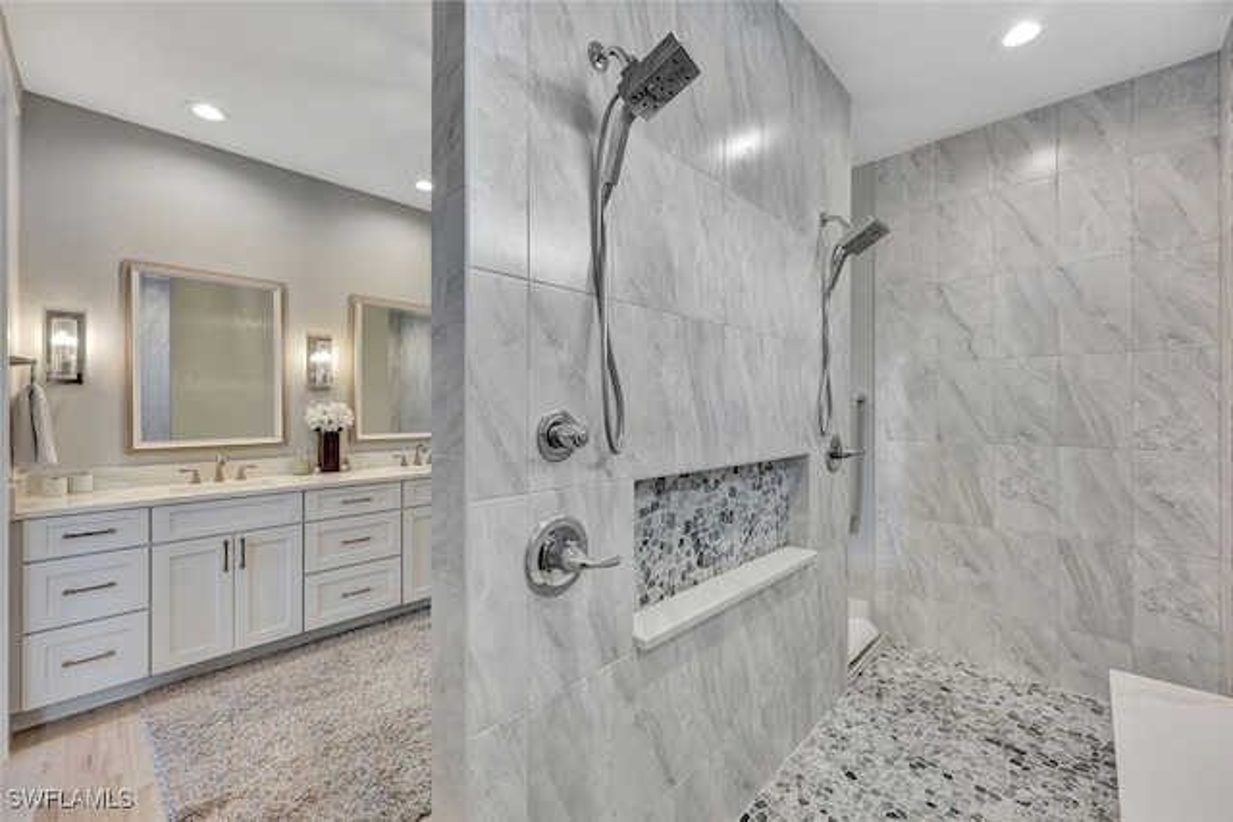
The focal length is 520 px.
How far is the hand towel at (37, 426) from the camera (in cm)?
223.8
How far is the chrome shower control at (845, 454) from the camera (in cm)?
223.3
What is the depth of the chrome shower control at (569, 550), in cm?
109.8
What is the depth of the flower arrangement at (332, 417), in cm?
332.4
